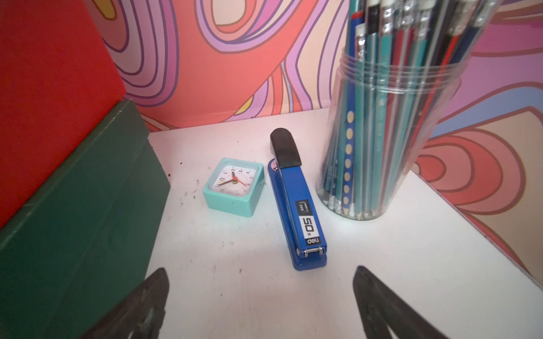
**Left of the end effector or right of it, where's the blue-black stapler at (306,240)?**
right

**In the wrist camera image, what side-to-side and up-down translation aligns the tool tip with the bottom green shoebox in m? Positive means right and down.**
[-0.110, -0.004]

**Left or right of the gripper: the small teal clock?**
left

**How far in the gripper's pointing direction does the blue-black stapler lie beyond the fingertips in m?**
0.060

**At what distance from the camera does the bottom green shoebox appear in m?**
0.112

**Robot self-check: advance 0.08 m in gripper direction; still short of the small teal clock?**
Yes

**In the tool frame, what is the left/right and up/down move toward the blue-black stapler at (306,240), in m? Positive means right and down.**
[0.037, 0.039]

